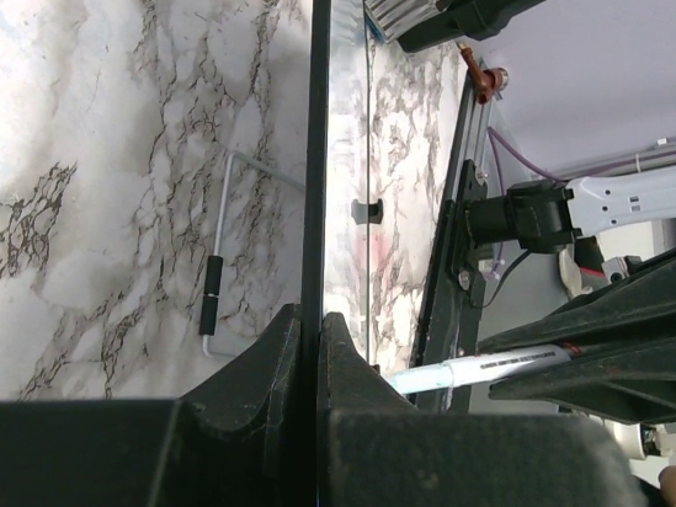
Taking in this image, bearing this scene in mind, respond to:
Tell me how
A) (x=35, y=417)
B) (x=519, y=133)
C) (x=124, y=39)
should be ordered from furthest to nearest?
1. (x=519, y=133)
2. (x=124, y=39)
3. (x=35, y=417)

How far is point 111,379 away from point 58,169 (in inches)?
4.73

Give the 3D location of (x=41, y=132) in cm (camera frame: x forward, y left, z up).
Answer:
(25.5, 15.9, 6.5)

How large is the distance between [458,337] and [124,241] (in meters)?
0.446

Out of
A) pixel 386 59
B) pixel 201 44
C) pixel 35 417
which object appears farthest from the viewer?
pixel 386 59

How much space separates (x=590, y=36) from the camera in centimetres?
74.3

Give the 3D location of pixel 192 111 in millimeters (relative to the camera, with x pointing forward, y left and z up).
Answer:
(337, 102, 100)

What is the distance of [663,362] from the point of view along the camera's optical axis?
0.525 feet

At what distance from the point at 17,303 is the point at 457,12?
1.641 feet

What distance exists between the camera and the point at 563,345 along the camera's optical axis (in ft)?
0.588

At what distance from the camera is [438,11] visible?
0.531 metres

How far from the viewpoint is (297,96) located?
1.411 ft

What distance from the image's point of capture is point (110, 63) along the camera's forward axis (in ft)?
0.958

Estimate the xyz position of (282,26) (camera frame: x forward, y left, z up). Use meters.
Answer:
(0.426, 0.049, 0.200)

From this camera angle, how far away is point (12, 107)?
24.5 cm

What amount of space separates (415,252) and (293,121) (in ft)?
0.732

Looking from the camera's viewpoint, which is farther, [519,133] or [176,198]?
[519,133]

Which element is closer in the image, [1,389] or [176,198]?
[1,389]

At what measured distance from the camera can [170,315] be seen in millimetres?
301

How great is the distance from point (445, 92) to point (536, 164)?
380 millimetres

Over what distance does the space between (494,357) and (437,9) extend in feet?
1.542

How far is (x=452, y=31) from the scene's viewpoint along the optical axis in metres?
0.563

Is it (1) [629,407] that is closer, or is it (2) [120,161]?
(1) [629,407]
